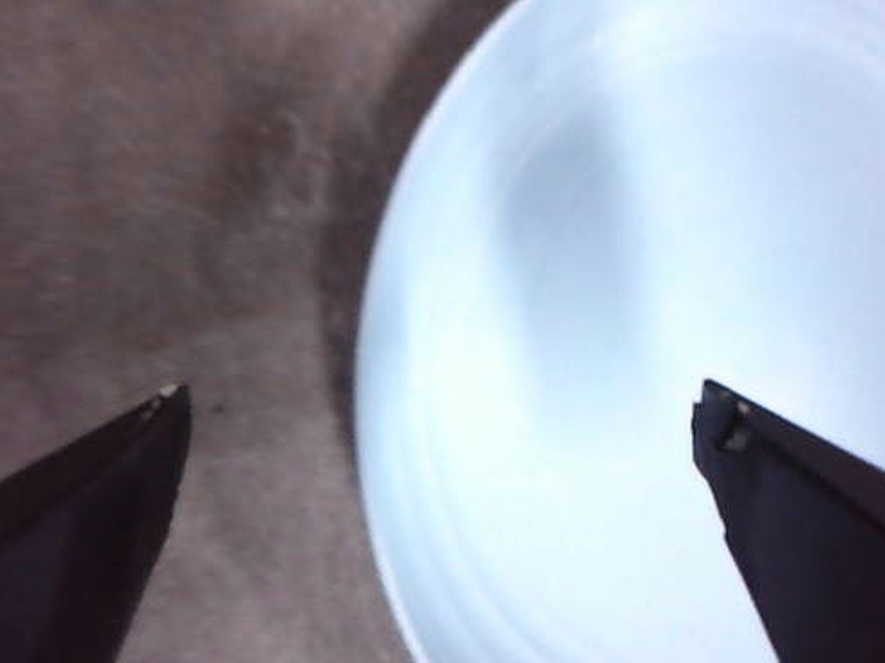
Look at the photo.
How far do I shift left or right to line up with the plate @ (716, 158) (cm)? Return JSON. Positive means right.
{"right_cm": 6.2}
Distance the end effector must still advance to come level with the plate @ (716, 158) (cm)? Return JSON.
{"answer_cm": 6.8}
